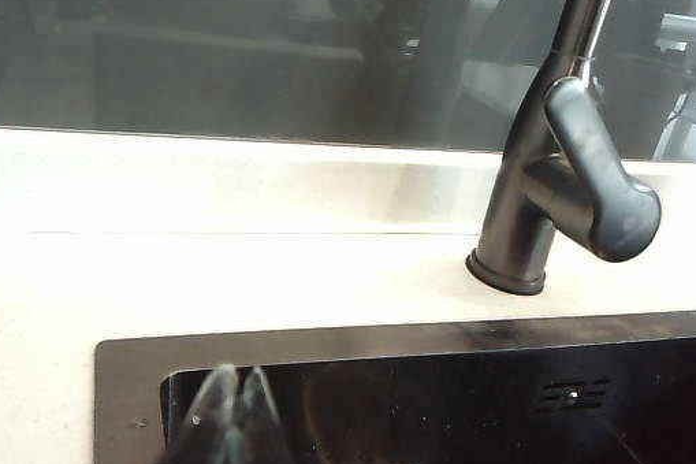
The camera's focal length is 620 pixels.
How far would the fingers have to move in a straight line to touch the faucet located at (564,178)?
approx 26.8 centimeters
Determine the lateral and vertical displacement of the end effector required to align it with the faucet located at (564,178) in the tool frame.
14.3 centimeters to the right and 9.1 centimeters down
